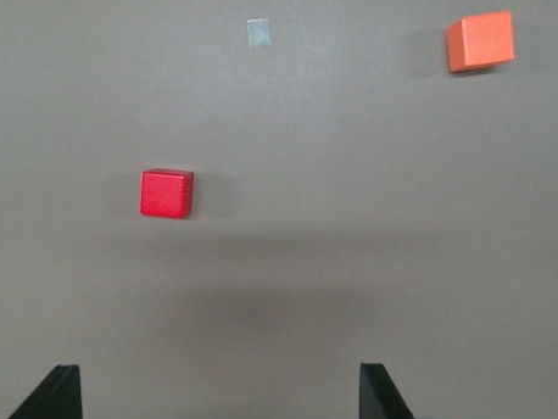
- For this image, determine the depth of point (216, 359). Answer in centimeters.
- 58.7cm
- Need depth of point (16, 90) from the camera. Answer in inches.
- 21.1in
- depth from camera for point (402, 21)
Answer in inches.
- 20.7in
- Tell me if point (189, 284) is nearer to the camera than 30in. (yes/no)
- Yes
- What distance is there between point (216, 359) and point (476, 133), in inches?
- 16.1in
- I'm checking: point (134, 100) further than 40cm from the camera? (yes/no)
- Yes
